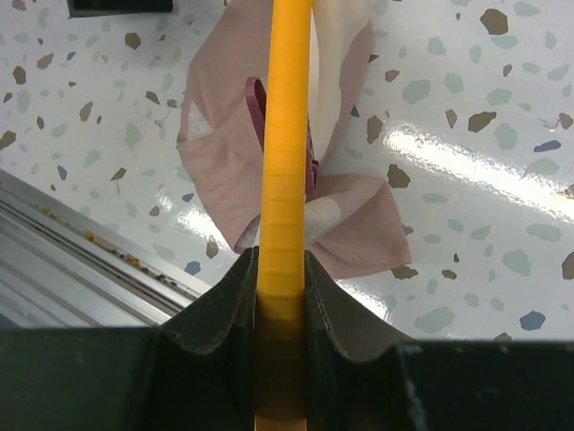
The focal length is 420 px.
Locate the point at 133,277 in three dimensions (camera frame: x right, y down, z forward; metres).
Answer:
(-0.138, 0.056, 0.372)

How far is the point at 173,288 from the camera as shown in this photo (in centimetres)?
35.8

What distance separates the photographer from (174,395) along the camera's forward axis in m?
0.043

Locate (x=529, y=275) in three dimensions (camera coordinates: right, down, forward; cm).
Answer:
(16.5, 4.1, 28.1)

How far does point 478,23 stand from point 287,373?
294 mm

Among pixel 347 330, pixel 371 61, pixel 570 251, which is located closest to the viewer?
pixel 347 330

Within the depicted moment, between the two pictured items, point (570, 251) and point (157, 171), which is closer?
point (570, 251)

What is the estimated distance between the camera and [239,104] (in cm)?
33.8

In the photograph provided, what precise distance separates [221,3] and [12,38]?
0.773 ft

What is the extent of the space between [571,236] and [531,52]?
0.422 ft

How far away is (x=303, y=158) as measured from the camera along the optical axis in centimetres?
10.4

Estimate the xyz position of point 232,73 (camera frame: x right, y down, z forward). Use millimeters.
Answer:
(-46, -119, 344)

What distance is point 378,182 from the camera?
306mm

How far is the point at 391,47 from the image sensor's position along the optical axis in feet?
1.014

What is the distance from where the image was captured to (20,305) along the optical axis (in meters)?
0.401

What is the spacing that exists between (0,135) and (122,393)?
488mm

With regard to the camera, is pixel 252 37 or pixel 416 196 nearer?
pixel 416 196

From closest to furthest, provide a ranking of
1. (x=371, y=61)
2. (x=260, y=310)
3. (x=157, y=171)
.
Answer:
(x=260, y=310) → (x=371, y=61) → (x=157, y=171)

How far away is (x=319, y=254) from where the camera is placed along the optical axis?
314mm

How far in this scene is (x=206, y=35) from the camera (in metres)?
0.353

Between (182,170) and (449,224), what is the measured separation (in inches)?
8.64

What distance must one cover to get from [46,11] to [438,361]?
0.497m

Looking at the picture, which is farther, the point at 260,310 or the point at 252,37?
the point at 252,37
